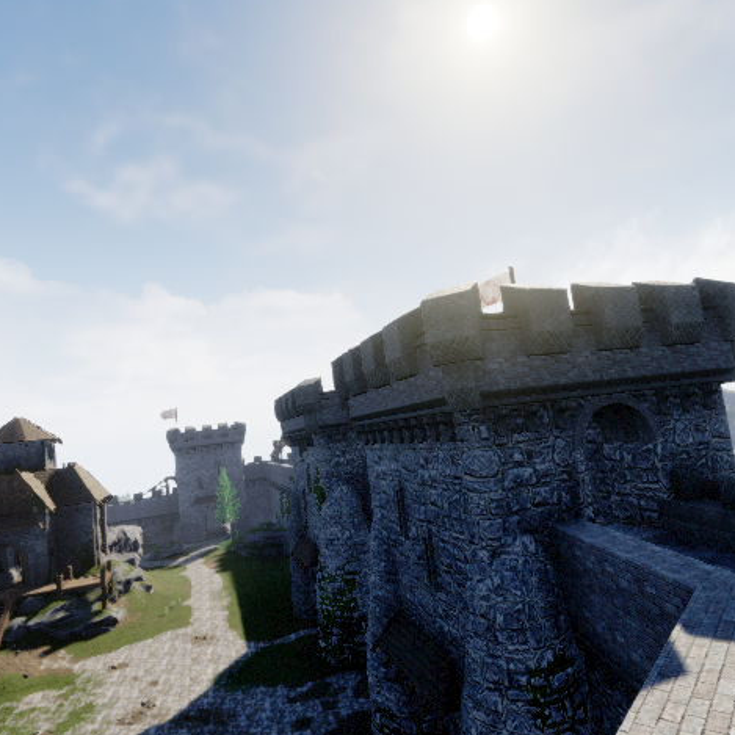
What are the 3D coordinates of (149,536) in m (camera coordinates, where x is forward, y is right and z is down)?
(76.96, -33.71, 26.50)

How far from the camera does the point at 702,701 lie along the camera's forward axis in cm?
516

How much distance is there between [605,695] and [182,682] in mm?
25397

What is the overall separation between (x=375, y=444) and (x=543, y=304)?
1005 centimetres

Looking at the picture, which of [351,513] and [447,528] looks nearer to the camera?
[447,528]

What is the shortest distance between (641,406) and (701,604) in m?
9.12

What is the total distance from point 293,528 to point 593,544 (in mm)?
31197

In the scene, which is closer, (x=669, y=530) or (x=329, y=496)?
(x=669, y=530)

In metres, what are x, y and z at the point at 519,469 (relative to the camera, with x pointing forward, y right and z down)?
(14.05, 4.29, 2.92)

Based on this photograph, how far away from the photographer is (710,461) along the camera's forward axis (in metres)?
16.3

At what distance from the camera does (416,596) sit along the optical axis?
18238mm

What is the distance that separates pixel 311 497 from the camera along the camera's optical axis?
3520 centimetres

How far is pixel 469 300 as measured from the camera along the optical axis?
13.2 metres

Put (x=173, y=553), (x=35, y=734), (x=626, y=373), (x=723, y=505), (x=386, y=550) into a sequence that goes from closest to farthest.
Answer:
(x=723, y=505) < (x=626, y=373) < (x=386, y=550) < (x=35, y=734) < (x=173, y=553)

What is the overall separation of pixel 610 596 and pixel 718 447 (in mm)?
8519

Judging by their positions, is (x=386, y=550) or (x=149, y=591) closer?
(x=386, y=550)

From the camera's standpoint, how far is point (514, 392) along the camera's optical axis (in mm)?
13862

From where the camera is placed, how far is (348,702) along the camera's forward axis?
25.3 m

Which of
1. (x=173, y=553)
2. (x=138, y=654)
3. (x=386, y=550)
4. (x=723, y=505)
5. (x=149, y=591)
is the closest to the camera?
(x=723, y=505)

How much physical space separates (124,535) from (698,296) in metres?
54.2

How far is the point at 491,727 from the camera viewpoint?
41.3 ft

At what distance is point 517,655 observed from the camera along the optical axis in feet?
40.9

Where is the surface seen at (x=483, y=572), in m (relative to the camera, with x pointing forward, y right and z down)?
(13.46, 3.16, 5.62)
